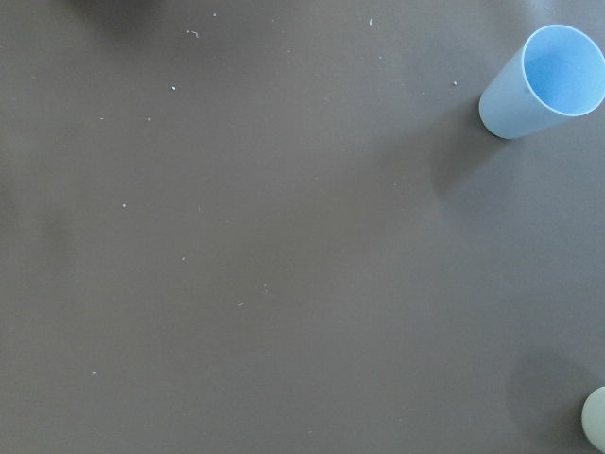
Operator: What's the depth to the point at (440, 193) in m? Leave out the unit.
Robot: 0.403
Operator: What distance separates the point at (135, 427) from the camera in m? Leave out the unit.
Robot: 0.338
Operator: How far is the point at (255, 271) to the point at (135, 427) in m? Leave out the unit.
Robot: 0.150
